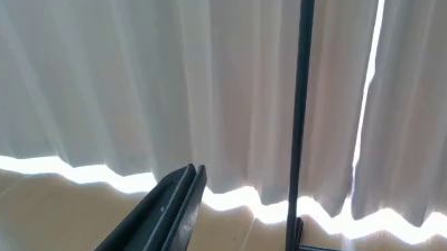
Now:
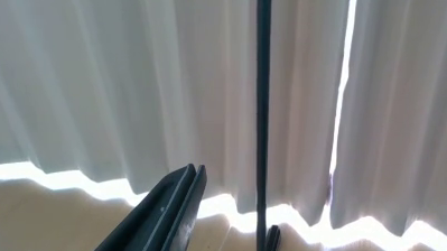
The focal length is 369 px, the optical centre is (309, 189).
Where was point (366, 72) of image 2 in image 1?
[391, 69]
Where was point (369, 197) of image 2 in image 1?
[389, 190]
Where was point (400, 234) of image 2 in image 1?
[419, 225]
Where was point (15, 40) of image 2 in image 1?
[50, 38]
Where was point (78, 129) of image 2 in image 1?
[107, 124]
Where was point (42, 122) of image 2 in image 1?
[71, 118]
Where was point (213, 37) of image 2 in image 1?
[243, 35]
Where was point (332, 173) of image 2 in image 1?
[354, 167]
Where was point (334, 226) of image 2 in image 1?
[355, 218]
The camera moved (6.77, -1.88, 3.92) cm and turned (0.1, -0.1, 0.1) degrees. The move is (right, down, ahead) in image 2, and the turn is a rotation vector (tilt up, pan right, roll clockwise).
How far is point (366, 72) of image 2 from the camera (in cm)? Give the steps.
Match in image 1: (391, 69)
Lens distortion: small
Without the rotation = (391, 69) rotated by (-0.1, 0.1, -0.1) degrees = (391, 70)
Parallax in x = 391 - 366 = 25 px
Pixels from centre = 391 - 309 = 82 px
Depth = (focal length × move right - pixels from centre × move ahead) / parallax = (369 × 6.77 - 82 × 3.92) / 25 = (2498.13 - 321.44) / 25 = 2176.69 / 25 = 87.1 cm
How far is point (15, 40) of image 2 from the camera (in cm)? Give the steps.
Match in image 1: (50, 38)
Lens distortion: small
Without the rotation = (50, 38) rotated by (-0.1, 0.1, -0.1) degrees = (51, 39)
Parallax in x = 51 - 15 = 36 px
Pixels from centre = 51 - 309 = -258 px
Depth = (focal length × move right - pixels from centre × move ahead) / parallax = (369 × 6.77 - (-258) × 3.92) / 36 = (2498.13 - (-1011.36)) / 36 = 3509.49 / 36 = 97.5 cm
